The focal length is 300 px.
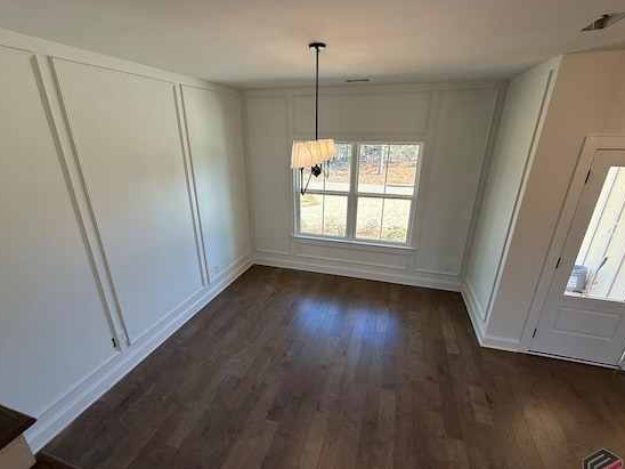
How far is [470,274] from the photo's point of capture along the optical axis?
12.4 ft

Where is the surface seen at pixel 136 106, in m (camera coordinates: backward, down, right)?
(-2.54, -1.06, -1.47)

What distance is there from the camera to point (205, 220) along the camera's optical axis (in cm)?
358

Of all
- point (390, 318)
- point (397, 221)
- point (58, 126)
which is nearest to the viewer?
point (58, 126)

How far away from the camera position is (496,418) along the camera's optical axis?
2.25 metres

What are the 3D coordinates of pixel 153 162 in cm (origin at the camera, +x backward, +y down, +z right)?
(-275, -65, -145)

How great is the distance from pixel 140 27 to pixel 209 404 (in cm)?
257

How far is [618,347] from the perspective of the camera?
266cm

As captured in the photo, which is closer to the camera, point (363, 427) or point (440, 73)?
point (363, 427)

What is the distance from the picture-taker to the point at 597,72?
2.15m

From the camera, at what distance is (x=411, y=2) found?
1299 mm

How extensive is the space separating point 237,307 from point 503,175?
3.26 meters

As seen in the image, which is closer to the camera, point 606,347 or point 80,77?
point 80,77

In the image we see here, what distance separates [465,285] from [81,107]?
4.29 m

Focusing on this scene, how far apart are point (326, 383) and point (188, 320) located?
177cm

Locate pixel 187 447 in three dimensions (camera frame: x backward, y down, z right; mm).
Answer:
(-2012, 1483, -866)

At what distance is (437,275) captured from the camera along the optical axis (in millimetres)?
4045

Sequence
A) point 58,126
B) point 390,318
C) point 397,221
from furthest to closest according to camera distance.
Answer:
point 397,221
point 390,318
point 58,126

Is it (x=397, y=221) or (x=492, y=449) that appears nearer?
(x=492, y=449)

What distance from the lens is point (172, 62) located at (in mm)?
2448

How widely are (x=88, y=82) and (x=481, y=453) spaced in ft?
12.3

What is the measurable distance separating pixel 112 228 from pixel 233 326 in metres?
1.57

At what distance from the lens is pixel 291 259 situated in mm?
4670
